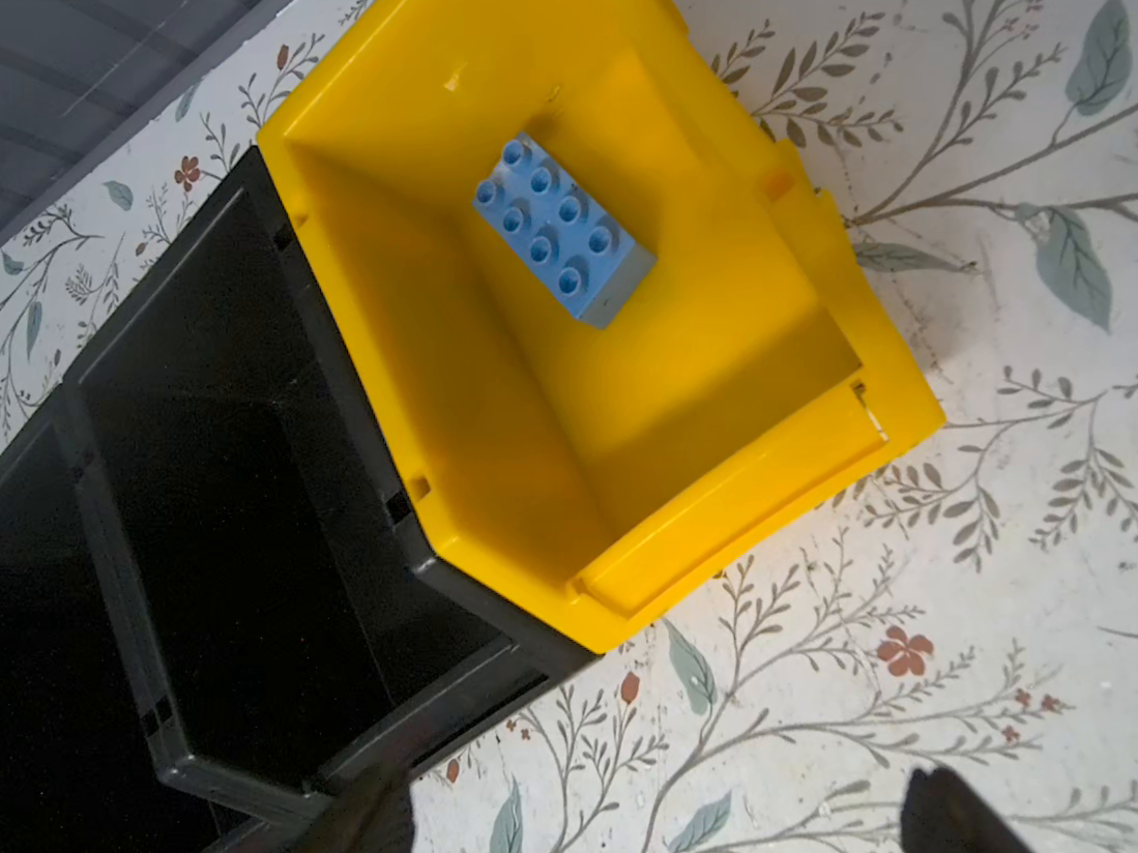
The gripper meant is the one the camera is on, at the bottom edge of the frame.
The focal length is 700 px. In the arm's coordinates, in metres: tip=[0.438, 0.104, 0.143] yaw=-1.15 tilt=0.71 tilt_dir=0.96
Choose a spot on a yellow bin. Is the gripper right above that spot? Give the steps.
Yellow bin: pixel (609, 457)
Going straight down, the gripper lands at: (843, 644)
Offset right in the image ≈ -0.078 m
Offset up in the image ≈ 0.054 m
Image right, in the arm's axes = (cos(yaw), sin(yaw)) = (cos(-1.15), sin(-1.15)) = (0.408, -0.913)
Image up, in the arm's axes = (-sin(yaw), cos(yaw)) = (0.913, 0.408)
Move = offset right · image right + offset up · image up = -0.078 · (0.408, -0.913) + 0.054 · (0.913, 0.408) = (0.017, 0.093) m
Target = tip + move = (0.438, 0.104) + (0.017, 0.093) = (0.455, 0.197) m
Length of the move = √(0.017² + 0.093²) = 0.095 m
Lined up (within 0.02 m)? 0.095 ≥ 0.02, so no
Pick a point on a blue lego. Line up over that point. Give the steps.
Blue lego: pixel (582, 254)
Going straight down, the gripper lands at: (843, 644)
Offset right in the image ≈ -0.077 m
Offset up in the image ≈ 0.117 m
Image right, in the arm's axes = (cos(yaw), sin(yaw)) = (cos(-1.15), sin(-1.15)) = (0.408, -0.913)
Image up, in the arm's axes = (-sin(yaw), cos(yaw)) = (0.913, 0.408)
Move = offset right · image right + offset up · image up = -0.077 · (0.408, -0.913) + 0.117 · (0.913, 0.408) = (0.075, 0.118) m
Target = tip + move = (0.438, 0.104) + (0.075, 0.118) = (0.513, 0.222) m
Length of the move = √(0.075² + 0.118²) = 0.140 m
Lined up to begin with (within 0.02 m)? 0.140 ≥ 0.02, so no
